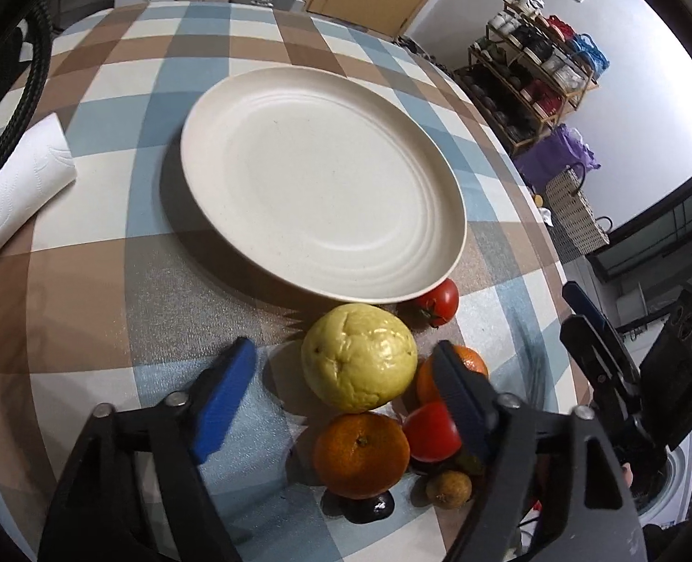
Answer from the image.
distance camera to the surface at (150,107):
14.8 cm
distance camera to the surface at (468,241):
24.6 cm
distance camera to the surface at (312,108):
20.9 cm
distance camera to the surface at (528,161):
121.7 cm
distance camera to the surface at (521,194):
37.4 cm
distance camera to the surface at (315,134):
20.1 cm
